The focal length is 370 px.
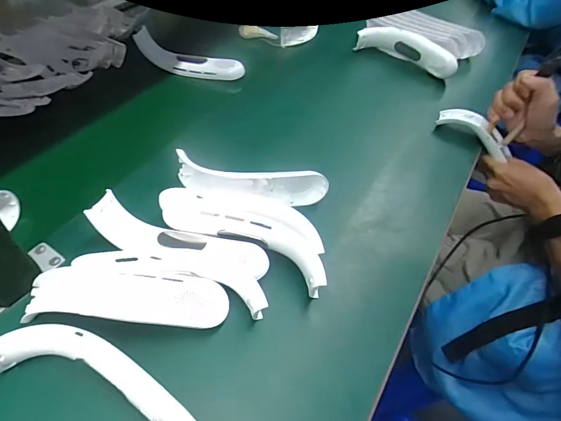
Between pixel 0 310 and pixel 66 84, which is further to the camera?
pixel 66 84

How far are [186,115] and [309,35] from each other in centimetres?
38.0

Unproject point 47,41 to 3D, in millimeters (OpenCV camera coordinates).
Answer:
(-434, -314, 661)

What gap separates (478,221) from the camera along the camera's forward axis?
758 millimetres

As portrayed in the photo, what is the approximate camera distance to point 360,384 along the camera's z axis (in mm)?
365

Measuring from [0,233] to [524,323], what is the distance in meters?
0.728

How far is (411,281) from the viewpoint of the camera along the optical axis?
1.476 ft

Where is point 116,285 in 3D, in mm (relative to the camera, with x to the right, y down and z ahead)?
(-164, 74, 361)

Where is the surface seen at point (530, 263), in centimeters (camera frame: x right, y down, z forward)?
(40.5, 8.6, 64.7)

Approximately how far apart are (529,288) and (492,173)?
0.638 feet

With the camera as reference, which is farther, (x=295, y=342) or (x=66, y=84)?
(x=66, y=84)

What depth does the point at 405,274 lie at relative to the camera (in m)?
0.454

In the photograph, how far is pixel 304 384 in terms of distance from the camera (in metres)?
0.368

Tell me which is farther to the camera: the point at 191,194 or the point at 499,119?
the point at 499,119

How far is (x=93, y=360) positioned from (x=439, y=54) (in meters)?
0.778

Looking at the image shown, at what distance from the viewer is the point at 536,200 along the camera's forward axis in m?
0.601

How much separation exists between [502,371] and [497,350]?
3.9cm

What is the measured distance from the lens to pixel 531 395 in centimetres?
64.0

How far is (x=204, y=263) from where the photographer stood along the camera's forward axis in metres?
0.395

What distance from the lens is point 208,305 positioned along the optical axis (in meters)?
0.382

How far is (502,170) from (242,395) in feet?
1.785
